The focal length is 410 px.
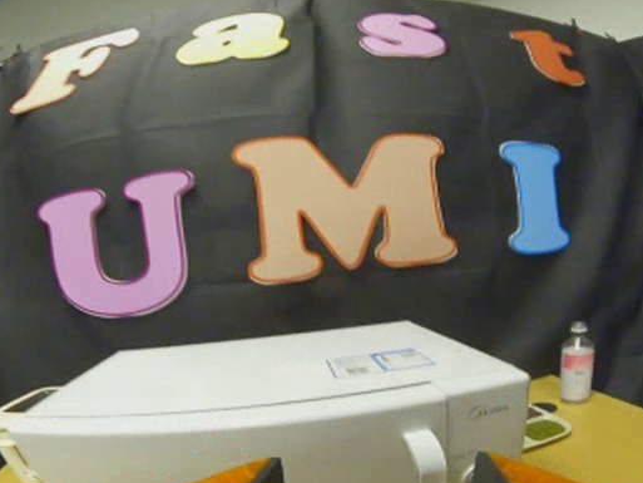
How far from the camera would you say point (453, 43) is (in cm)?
69.5

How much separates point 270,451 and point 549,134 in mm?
785

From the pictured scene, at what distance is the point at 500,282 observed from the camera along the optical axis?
0.652m

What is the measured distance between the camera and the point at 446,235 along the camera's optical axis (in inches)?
26.15

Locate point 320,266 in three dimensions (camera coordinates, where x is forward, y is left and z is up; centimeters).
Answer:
(64.1, 0.2, -4.5)

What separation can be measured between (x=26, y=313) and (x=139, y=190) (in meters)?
0.331

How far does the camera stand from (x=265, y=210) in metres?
0.636

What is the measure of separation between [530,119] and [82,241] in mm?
861

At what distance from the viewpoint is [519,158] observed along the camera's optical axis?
668 millimetres

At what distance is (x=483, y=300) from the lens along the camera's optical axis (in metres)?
0.654

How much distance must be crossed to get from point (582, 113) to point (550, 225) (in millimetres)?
312

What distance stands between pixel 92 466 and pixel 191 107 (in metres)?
0.616

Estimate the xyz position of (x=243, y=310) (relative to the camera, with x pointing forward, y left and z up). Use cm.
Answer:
(63.1, 12.7, -12.3)

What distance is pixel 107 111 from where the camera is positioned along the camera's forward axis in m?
0.618

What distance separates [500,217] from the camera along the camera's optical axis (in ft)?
2.196

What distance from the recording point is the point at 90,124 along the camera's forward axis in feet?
2.014

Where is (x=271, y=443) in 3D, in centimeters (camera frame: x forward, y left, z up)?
(20.9, 3.3, -13.4)

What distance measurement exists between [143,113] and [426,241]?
557 millimetres
